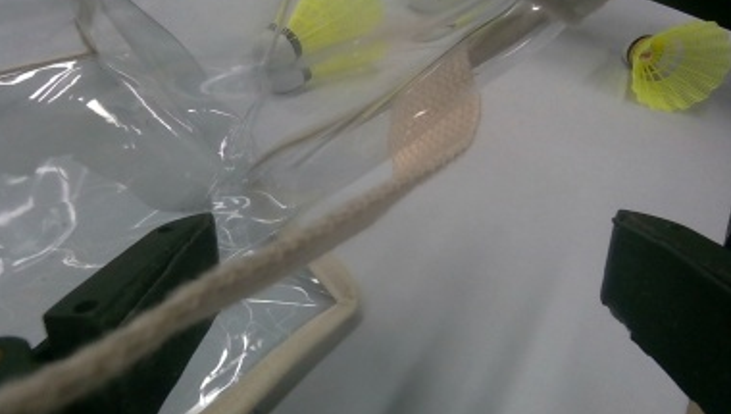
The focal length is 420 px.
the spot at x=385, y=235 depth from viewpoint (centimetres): 20
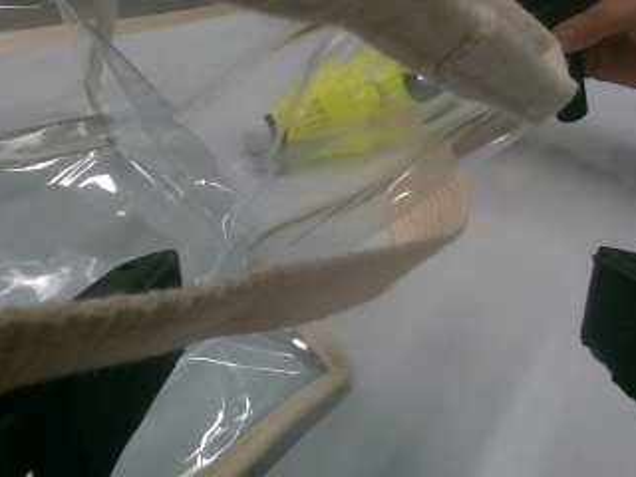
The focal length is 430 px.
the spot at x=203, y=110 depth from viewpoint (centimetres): 34
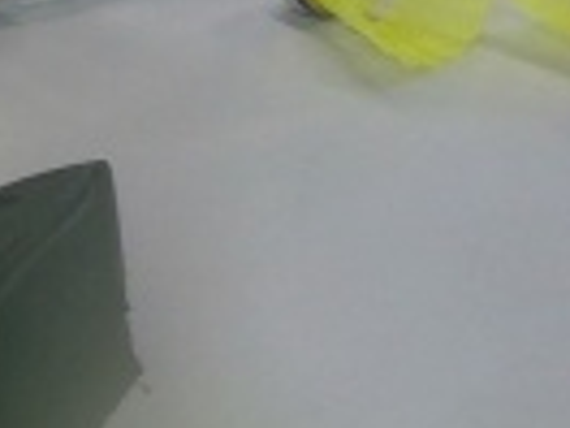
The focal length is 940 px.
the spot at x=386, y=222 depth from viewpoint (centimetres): 25
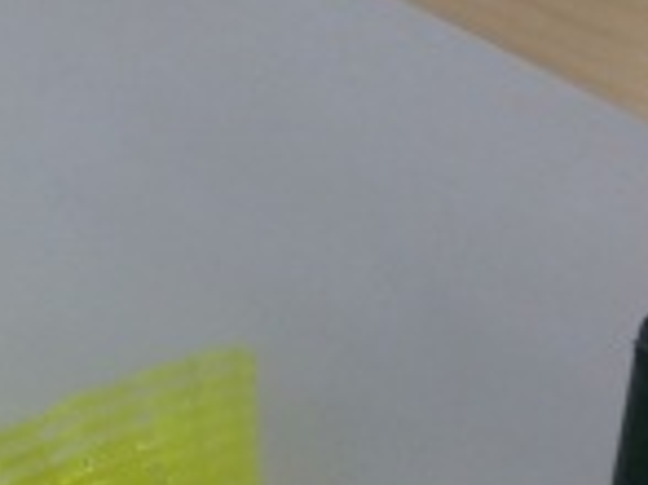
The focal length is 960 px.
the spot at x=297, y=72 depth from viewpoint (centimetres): 26
